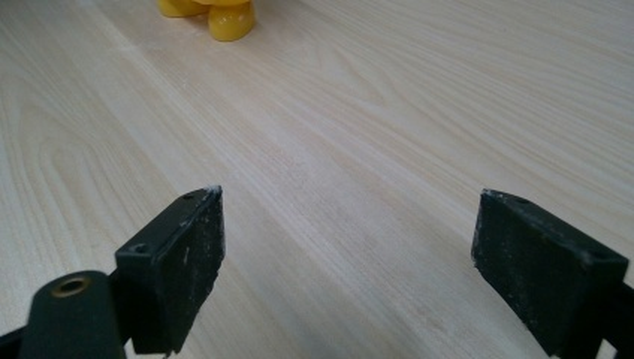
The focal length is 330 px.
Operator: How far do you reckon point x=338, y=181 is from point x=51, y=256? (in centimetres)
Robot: About 13.5 cm
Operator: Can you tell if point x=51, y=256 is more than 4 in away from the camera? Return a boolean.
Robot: True
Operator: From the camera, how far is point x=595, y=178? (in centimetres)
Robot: About 17.6 cm
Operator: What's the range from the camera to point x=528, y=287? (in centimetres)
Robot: About 7.7 cm
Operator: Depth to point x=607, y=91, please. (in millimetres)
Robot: About 222 mm
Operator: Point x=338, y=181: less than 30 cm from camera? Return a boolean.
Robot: True
